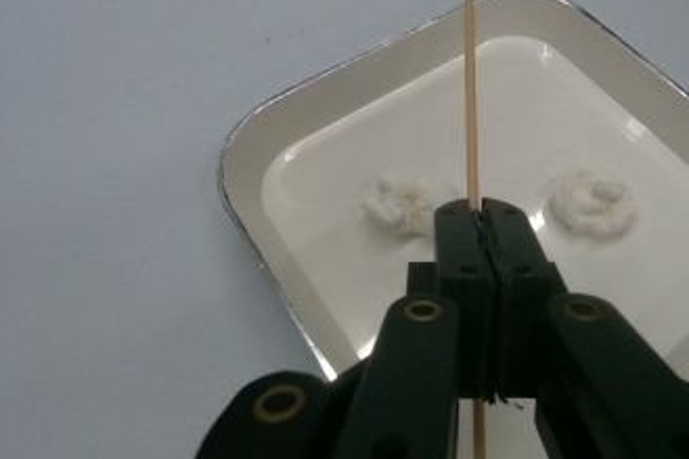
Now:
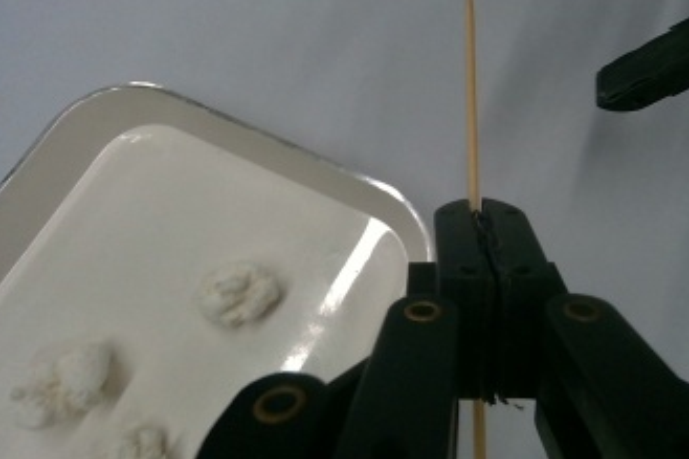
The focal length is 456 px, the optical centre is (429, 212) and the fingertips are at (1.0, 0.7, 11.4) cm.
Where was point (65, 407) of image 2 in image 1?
[412, 222]
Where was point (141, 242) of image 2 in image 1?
[503, 124]
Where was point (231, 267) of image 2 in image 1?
[608, 175]
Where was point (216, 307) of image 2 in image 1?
[583, 203]
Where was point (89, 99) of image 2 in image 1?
out of view
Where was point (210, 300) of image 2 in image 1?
[580, 194]
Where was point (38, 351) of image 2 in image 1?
[402, 166]
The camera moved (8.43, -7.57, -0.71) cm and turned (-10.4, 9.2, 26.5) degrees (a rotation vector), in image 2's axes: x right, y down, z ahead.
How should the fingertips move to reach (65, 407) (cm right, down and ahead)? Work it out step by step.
In image 1: (412, 222)
Lens distortion: small
Without the rotation = (412, 222) rotated by (10.4, -9.2, -26.5) degrees = (327, 165)
Shift in x = 327 − 65 = 262 px
Pixels from centre = 327 − 429 = -102 px
Depth = (focal length × move right − pixels from centre × move ahead) / shift = (456 × 8.43 − (-102) × (-0.71)) / 262 = (3844.08 − 72.42) / 262 = 3771.66 / 262 = 14.4 cm
Right of the camera = (x − centre x) × depth / focal length = (65 − 429) × 14.4 / 456 = -11.5 cm
Down from the camera = (y − centre y) × depth / focal length = (407 − 212) × 14.4 / 456 = 6.2 cm
From the fingertips = (right, down, depth) − fingertips = (-11.5, 6.2, 14.4) − (1.0, 0.7, 11.4) = (-12.5, 5.5, 3.0) cm
If I closed now, would that point be between the fingertips? no
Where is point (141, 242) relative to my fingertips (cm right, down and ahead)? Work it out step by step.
In image 1: (503, 124)
Lens distortion: small
Without the rotation = (503, 124) rotated by (10.4, -9.2, -26.5) degrees = (365, 29)
Shift in x = 365 − 141 = 224 px
Pixels from centre = 365 − 429 = -64 px
Depth = (focal length × move right − pixels from centre × move ahead) / shift = (456 × 8.43 − (-64) × (-0.71)) / 224 = (3844.08 − 45.44) / 224 = 3798.64 / 224 = 17.0 cm
Right of the camera = (x − centre x) × depth / focal length = (141 − 429) × 17.0 / 456 = -10.7 cm
Down from the camera = (y − centre y) × depth / focal length = (242 − 212) × 17.0 / 456 = 1.1 cm
From the fingertips = (right, down, depth) − fingertips = (-10.7, 1.1, 17.0) − (1.0, 0.7, 11.4) = (-11.7, 0.4, 5.6) cm
If I closed now, would that point be between the fingertips? no
